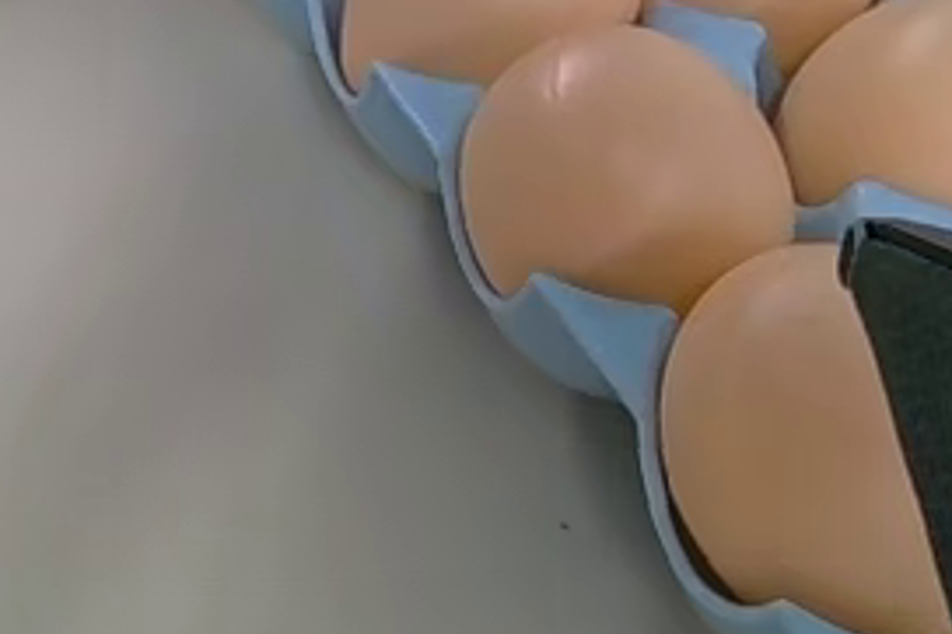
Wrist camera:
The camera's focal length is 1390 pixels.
[INFO] the egg at pixel (617, 169) measured width: 4.1 cm
